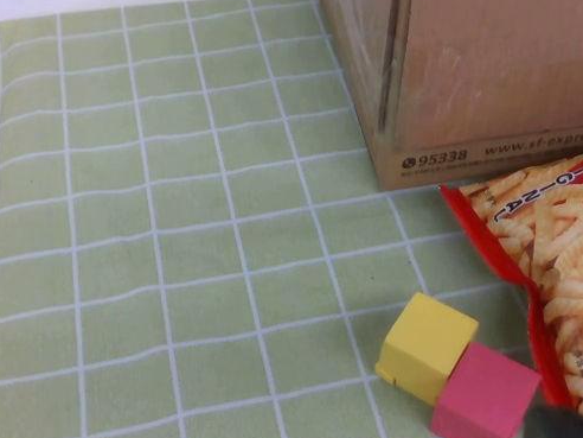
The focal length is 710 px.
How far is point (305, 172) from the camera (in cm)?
45.9
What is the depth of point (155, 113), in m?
0.493
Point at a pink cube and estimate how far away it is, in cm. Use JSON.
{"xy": [485, 399], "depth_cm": 32.5}
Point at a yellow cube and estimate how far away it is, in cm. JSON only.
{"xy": [430, 336], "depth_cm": 34.5}
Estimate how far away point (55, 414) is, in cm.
36.4
